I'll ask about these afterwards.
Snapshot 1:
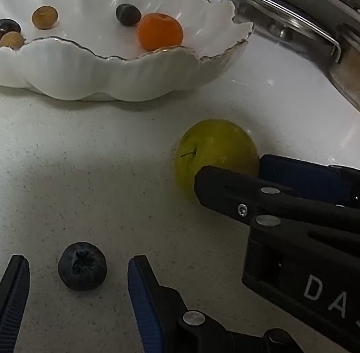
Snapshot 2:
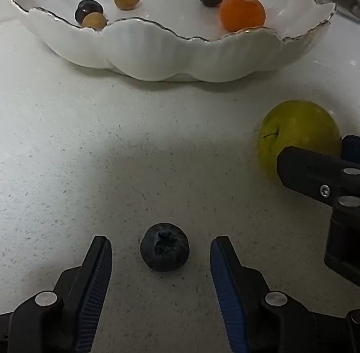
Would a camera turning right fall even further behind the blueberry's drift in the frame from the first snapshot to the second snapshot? no
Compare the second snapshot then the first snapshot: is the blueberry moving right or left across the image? left
